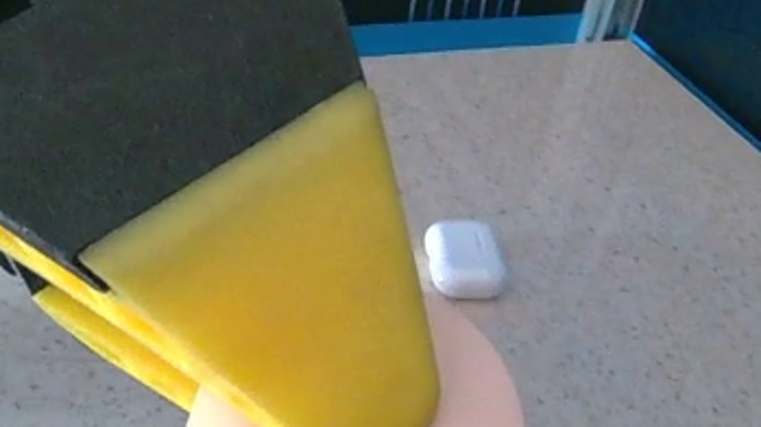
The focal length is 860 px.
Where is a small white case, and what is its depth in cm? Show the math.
Pixel: (465, 253)
Edge pixels: (428, 260), (502, 260)
Size in pixels = 502 − 428 = 74 px
Physical size ≈ 4.4 cm
Distance from the camera = focal length × physical size ÷ size in pixels = 860 × 4.4 ÷ 74 = 51.1 cm
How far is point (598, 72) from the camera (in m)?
0.75
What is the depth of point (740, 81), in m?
0.73
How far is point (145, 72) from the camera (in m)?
0.09
